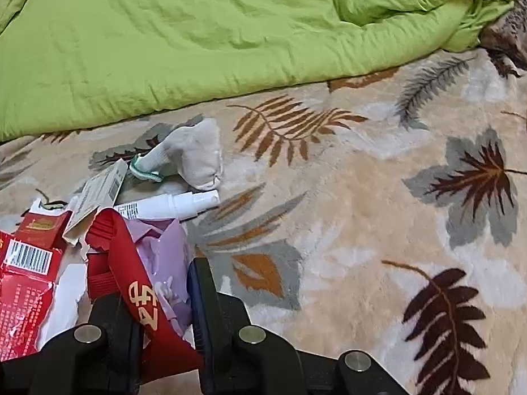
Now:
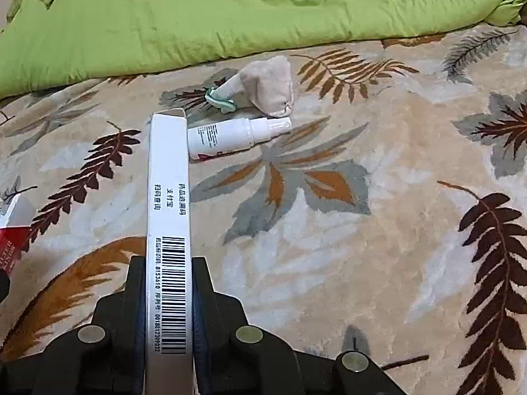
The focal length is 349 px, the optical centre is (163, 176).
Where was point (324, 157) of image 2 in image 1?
[255, 236]
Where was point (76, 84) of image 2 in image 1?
[11, 141]
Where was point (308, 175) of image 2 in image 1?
[235, 259]
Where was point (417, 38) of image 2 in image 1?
[367, 76]
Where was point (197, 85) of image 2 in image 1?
[128, 144]
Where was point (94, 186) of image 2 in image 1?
hidden
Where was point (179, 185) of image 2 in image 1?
moved
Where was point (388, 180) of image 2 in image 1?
[324, 265]
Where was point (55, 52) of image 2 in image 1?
out of view
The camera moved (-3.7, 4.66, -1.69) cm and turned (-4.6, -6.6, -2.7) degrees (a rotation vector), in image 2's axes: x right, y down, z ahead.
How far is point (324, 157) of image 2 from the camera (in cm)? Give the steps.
In image 1: (255, 236)
Lens distortion: too large to triangulate
Estimated depth ≈ 27.3 cm
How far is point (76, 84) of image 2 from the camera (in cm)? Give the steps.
In image 1: (11, 141)
Lens distortion: too large to triangulate
Estimated depth ≈ 58.5 cm
